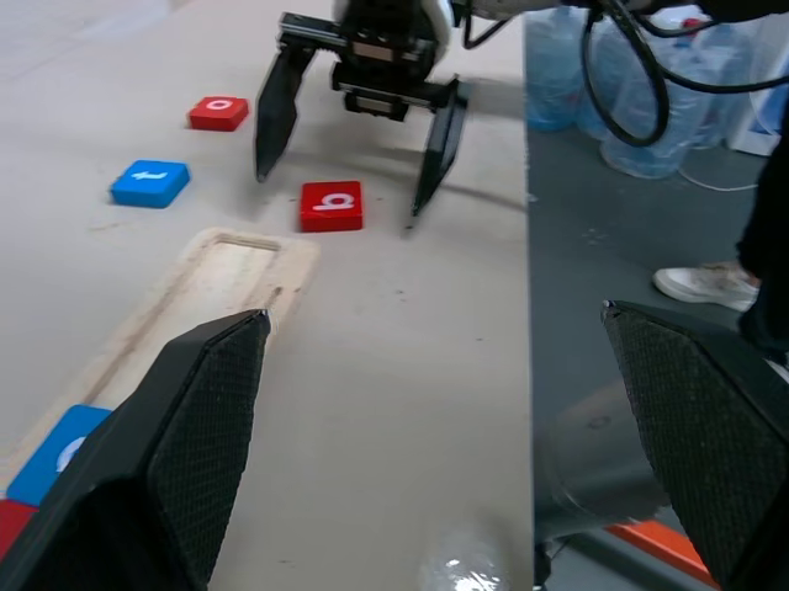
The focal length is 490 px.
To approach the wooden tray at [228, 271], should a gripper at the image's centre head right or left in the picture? left
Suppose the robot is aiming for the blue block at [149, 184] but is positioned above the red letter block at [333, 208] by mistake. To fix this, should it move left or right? left
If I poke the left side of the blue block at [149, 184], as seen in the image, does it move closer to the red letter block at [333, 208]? yes
